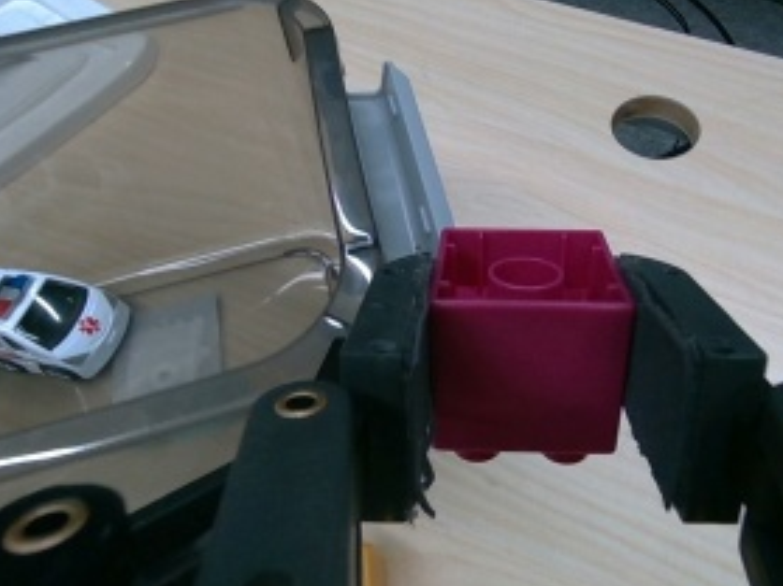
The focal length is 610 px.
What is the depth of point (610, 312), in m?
0.088
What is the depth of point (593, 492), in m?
0.246
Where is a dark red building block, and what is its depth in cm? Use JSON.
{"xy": [529, 298], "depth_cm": 9.5}
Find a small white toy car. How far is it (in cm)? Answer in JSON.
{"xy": [43, 323], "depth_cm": 26.3}
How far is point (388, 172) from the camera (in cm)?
20.9
